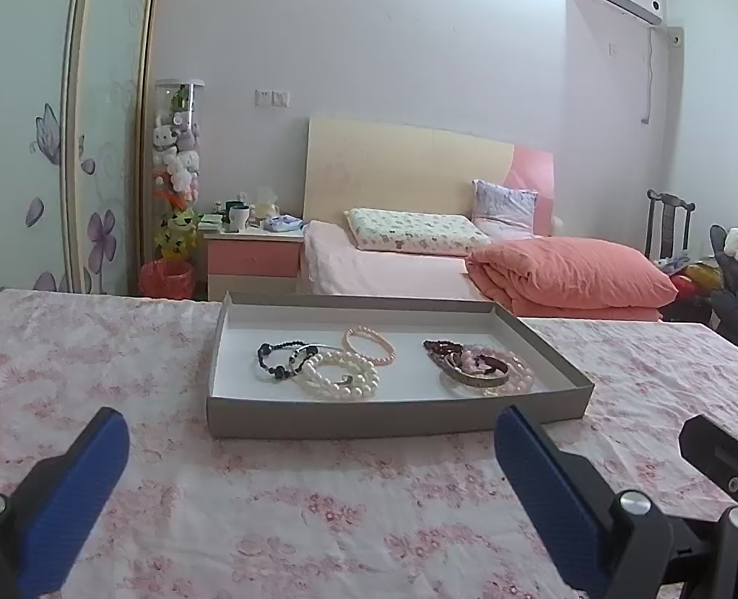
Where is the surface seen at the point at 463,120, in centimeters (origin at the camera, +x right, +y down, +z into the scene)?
(54.4, -98.6, 229.4)

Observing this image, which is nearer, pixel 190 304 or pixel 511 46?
pixel 190 304

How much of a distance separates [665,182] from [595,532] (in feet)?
11.565

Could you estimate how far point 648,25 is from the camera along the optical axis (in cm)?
229.7

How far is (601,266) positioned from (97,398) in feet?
4.796

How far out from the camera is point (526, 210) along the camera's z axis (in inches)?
92.40

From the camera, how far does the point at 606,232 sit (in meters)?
2.754

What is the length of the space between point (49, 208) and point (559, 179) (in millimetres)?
2679

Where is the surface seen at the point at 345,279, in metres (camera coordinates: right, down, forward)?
(-0.081, -0.069, 1.542)

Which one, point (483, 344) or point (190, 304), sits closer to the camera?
point (483, 344)

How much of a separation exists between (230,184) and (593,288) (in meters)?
1.760

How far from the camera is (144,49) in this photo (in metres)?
1.742

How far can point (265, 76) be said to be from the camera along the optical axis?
2004 millimetres

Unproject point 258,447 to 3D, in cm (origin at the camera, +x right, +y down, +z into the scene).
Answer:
(-7.3, 10.2, 28.6)

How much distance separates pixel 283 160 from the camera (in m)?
2.175

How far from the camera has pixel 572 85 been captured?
2.349m

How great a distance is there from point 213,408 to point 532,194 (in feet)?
8.032

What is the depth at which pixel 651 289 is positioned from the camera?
1.340m

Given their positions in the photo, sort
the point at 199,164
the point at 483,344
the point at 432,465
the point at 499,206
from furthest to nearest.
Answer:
1. the point at 499,206
2. the point at 199,164
3. the point at 483,344
4. the point at 432,465

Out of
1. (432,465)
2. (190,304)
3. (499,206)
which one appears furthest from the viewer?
(499,206)

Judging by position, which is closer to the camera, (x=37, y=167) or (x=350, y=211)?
(x=37, y=167)

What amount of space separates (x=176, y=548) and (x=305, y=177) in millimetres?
2180

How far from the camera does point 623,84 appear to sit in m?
2.417
